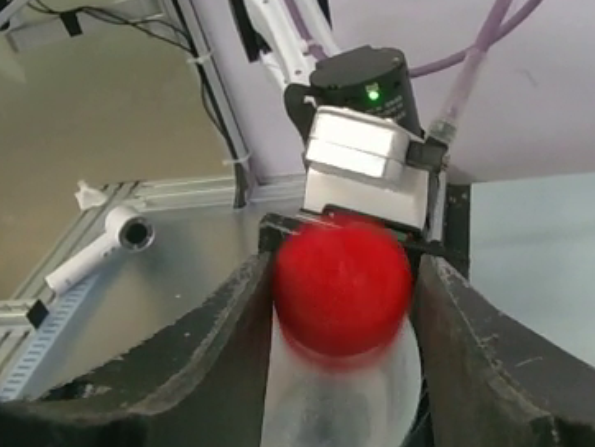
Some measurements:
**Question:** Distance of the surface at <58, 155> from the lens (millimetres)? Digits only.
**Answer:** 1091

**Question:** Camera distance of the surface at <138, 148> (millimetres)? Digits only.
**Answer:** 1039

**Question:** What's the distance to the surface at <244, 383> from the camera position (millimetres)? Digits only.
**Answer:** 105

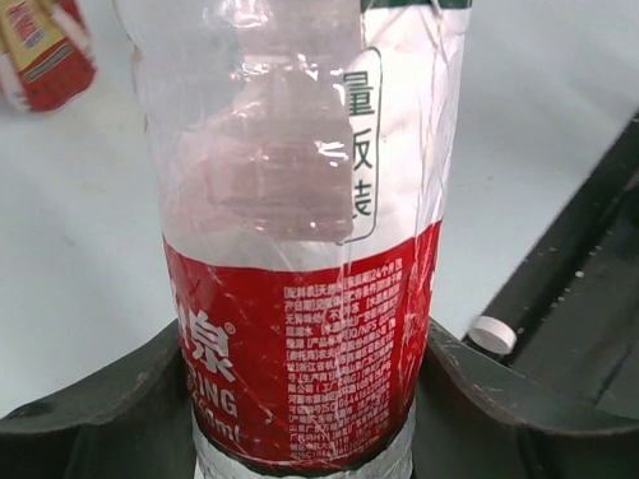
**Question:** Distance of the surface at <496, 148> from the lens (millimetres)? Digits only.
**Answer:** 382

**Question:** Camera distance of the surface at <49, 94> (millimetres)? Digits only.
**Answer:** 327

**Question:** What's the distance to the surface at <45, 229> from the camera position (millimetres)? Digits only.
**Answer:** 318

